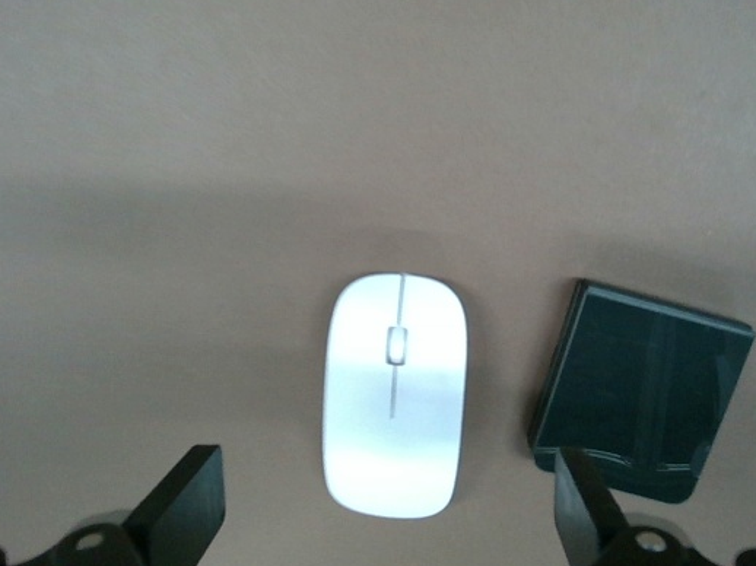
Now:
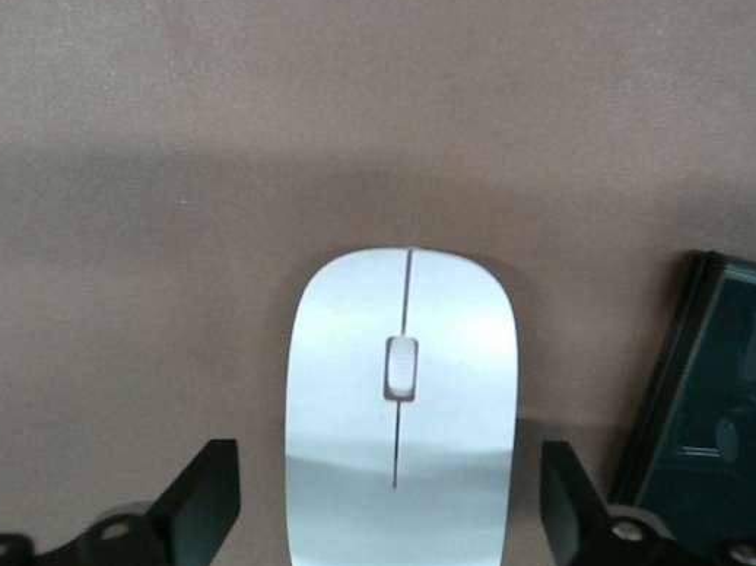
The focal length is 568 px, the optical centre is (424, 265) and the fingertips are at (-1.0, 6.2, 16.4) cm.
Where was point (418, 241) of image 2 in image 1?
[407, 269]
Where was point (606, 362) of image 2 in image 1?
[522, 347]
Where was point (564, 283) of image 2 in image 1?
[497, 297]
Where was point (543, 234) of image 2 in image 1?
[484, 265]
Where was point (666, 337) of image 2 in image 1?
[559, 331]
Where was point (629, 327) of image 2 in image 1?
[537, 324]
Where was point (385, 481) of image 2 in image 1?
[386, 413]
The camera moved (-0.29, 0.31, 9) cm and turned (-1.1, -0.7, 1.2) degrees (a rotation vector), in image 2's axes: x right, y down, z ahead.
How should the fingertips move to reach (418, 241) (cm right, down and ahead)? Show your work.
In image 1: (407, 269)
Lens distortion: small
With the camera's turn undone = (407, 269) rotated by (1.1, 0.7, -1.2) degrees = (414, 258)
Parallax in y = 258 - 241 = 17 px
Pixels from centre = 258 - 265 = -7 px
Depth = (focal length * move down - pixels from centre * move ahead) / parallax = (568 * 0.31 - (-7) * 9) / 17 = (176.08 - (-63)) / 17 = 239.08 / 17 = 14.1 cm
Right of the camera = (x - centre x) * depth / focal length = (418 - 424) * 14.1 / 568 = -0.1 cm
Down from the camera = (y - centre y) * depth / focal length = (241 - 265) * 14.1 / 568 = -0.6 cm
From the fingertips = (right, down, depth) - fingertips = (-0.1, -0.6, 14.1) - (-1.0, 6.2, 16.4) = (0.9, -6.8, -2.3) cm
If I closed now, would that point be between the fingertips? no
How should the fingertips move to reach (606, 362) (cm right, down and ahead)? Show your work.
In image 1: (522, 347)
Lens distortion: small
With the camera's turn undone = (522, 347) rotated by (1.1, 0.7, -1.2) degrees = (530, 334)
Parallax in x = 530 - 606 = -76 px
Pixels from centre = 530 - 424 = 106 px
Depth = (focal length * move right - pixels from centre * move ahead) / parallax = (568 * (-0.29) - 106 * 9) / (-76) = (-164.72 - 954) / (-76) = -1118.72 / (-76) = 14.7 cm
Right of the camera = (x - centre x) * depth / focal length = (606 - 424) * 14.7 / 568 = 4.7 cm
Down from the camera = (y - centre y) * depth / focal length = (362 - 265) * 14.7 / 568 = 2.5 cm
From the fingertips = (right, down, depth) - fingertips = (4.7, 2.5, 14.7) - (-1.0, 6.2, 16.4) = (5.7, -3.7, -1.7) cm
If I closed now, would that point be between the fingertips? no
